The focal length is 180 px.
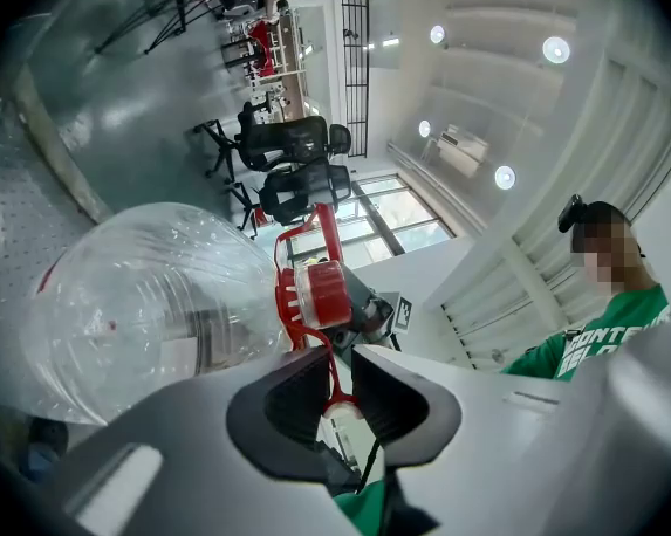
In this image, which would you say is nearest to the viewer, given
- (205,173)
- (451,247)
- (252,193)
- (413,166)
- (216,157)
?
(205,173)

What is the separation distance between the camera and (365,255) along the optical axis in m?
4.201

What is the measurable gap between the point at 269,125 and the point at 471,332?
3552mm

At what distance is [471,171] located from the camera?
3625mm

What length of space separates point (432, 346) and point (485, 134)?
17.678 ft

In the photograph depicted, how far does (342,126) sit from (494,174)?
176.28 inches

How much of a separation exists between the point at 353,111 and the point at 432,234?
474.4 cm

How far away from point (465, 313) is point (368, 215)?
3.580 meters

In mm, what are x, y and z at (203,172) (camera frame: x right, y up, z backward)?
(-1001, 711, -1062)

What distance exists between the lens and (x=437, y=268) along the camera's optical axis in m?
3.440

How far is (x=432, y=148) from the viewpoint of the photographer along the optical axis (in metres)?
4.719

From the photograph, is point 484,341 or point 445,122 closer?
point 484,341

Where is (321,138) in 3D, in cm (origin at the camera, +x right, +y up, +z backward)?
(-11.5, 99.9, -118.2)

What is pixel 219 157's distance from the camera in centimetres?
116.7

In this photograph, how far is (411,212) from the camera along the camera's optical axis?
4.890 metres

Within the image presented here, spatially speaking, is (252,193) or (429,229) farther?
(429,229)

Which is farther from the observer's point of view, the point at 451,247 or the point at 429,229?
the point at 429,229

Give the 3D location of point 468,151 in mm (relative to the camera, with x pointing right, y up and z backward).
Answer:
(3490, 3062, -3439)

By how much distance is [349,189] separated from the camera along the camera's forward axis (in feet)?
4.643

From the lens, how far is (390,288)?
3.322 metres

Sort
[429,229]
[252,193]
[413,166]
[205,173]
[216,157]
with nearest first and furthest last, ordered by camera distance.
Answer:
[205,173] < [216,157] < [252,193] < [429,229] < [413,166]

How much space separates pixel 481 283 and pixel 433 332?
1322mm

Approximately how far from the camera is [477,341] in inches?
85.44
